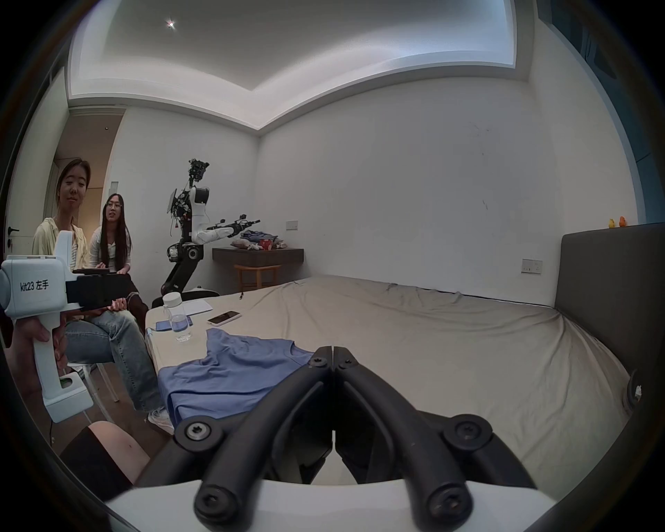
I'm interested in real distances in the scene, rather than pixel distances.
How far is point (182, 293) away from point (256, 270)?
0.745 metres

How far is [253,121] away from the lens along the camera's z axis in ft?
6.630

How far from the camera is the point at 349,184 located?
1.621 metres

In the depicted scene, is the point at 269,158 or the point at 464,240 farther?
the point at 269,158

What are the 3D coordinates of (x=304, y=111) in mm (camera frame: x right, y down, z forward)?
(-315, -1766, 1774)

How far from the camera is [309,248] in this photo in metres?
1.947

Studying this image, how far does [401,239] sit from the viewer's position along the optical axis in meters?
1.419

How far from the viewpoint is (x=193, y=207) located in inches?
45.03

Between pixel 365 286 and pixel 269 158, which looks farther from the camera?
pixel 269 158

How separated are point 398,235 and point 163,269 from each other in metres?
2.242

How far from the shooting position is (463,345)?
1.772 ft

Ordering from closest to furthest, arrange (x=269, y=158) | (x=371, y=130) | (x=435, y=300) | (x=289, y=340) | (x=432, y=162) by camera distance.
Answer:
(x=289, y=340) → (x=435, y=300) → (x=432, y=162) → (x=371, y=130) → (x=269, y=158)

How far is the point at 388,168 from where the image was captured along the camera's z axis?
55.53 inches

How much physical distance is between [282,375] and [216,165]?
241.9 cm

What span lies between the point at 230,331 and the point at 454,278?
1368mm

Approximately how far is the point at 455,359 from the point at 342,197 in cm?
152.8

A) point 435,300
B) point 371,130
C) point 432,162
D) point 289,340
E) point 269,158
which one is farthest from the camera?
point 269,158

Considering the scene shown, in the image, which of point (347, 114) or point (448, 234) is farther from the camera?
point (347, 114)

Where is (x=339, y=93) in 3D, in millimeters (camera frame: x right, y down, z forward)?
(70, -1724, 1465)

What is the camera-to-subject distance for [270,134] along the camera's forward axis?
7.111ft

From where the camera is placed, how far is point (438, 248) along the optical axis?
1.267 metres

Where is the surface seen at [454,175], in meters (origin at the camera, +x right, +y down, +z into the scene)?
(0.872, -0.646, 1.130)

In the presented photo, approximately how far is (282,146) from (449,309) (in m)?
2.387
